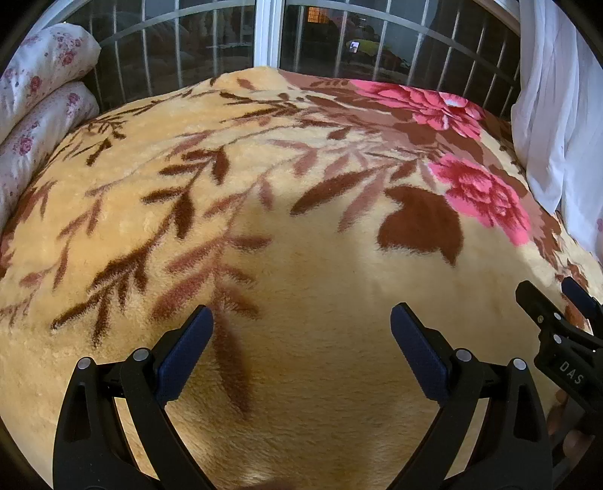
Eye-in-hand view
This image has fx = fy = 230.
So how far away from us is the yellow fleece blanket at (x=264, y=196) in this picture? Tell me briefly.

Maybe 18.7 centimetres.

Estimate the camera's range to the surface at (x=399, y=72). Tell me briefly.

About 49.1 centimetres from the camera.

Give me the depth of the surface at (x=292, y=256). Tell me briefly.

Roughly 15.9 centimetres.

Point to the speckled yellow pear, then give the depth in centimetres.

The camera can't see the speckled yellow pear from here.

